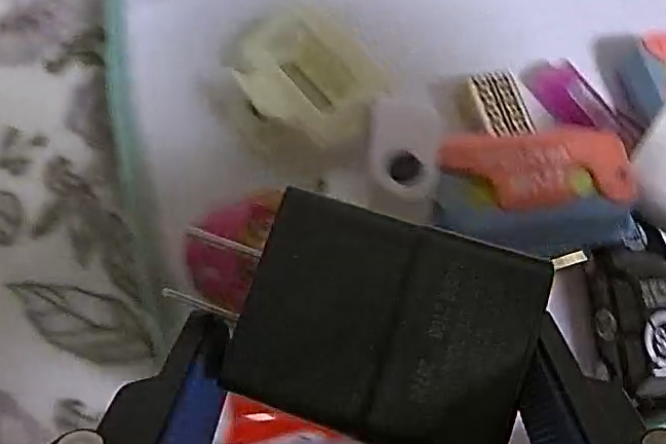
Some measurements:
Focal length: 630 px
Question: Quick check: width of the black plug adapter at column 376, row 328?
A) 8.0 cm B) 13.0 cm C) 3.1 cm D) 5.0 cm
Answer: D

